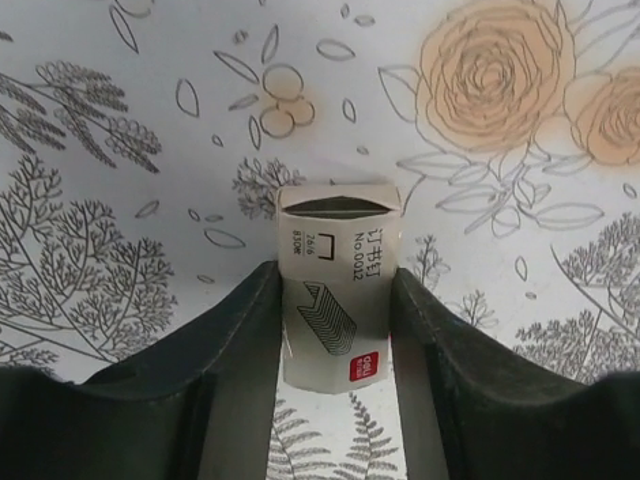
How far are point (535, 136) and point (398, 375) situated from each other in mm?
71

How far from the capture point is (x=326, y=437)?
188mm

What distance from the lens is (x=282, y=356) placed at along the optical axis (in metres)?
0.150

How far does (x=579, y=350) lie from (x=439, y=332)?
0.108 m

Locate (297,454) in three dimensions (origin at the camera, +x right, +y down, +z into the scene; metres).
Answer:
(-0.008, 0.075, 0.191)

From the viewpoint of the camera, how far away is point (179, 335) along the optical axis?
94 millimetres

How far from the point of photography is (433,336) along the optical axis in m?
0.093

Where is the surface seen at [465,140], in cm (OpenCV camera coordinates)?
(3.8, -2.6, 13.6)

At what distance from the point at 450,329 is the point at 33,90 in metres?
0.106

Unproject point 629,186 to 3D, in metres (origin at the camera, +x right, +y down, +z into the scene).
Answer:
(0.088, -0.015, 0.146)

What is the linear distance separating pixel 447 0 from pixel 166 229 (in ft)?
0.296

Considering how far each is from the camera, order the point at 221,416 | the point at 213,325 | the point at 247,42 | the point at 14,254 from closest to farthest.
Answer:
the point at 221,416, the point at 213,325, the point at 247,42, the point at 14,254

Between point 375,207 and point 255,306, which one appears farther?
point 375,207

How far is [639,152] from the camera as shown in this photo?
0.464ft

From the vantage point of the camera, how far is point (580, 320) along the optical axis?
0.170 meters

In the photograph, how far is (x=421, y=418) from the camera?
0.092 m

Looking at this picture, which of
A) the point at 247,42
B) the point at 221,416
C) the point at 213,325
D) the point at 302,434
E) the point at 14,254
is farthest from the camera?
the point at 302,434

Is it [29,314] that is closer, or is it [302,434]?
[29,314]

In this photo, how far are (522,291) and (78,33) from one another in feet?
0.454

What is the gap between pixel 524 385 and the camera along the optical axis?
0.068m

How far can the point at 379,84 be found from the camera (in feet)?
0.417

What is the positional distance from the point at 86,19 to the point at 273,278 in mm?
72
